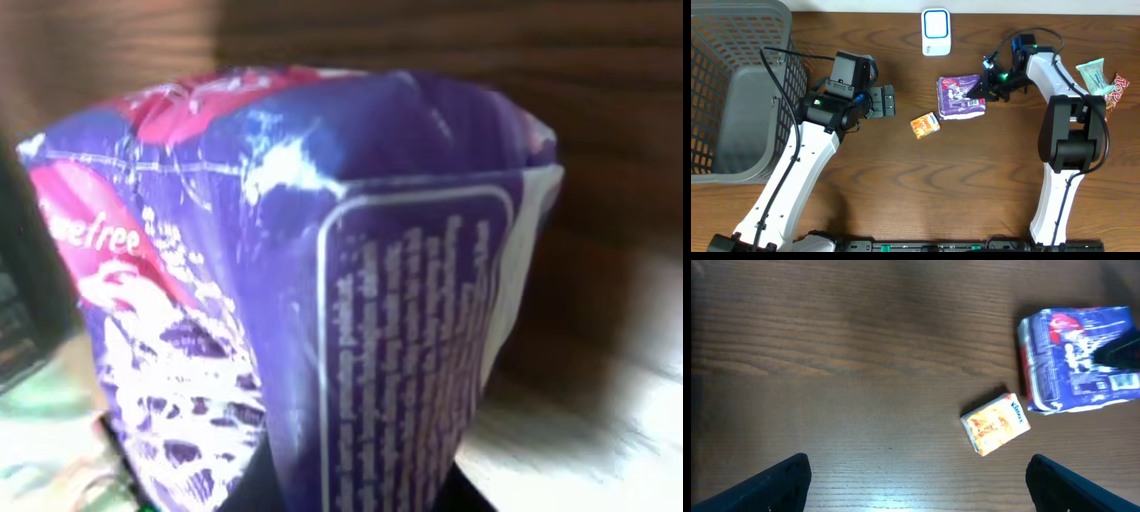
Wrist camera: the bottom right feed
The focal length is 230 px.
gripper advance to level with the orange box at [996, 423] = 16.4 centimeters.
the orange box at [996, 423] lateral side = Right.
